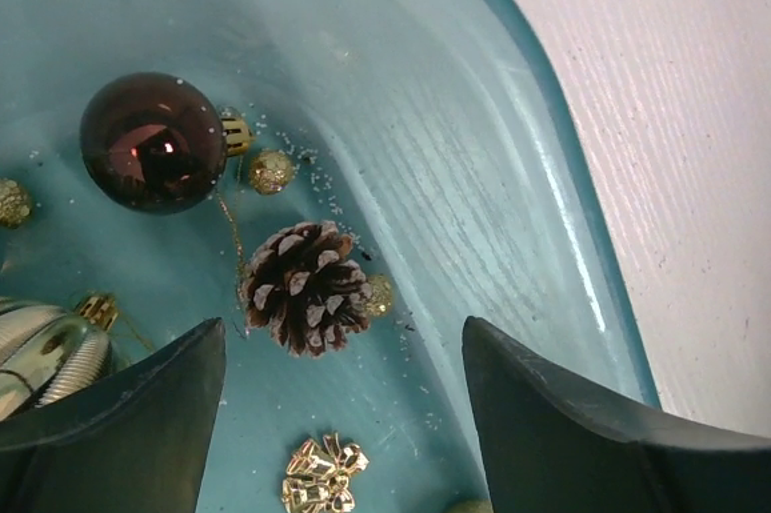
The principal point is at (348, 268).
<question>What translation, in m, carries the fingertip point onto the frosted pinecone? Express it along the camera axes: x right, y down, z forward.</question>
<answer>-0.010, -0.011, -0.007</answer>
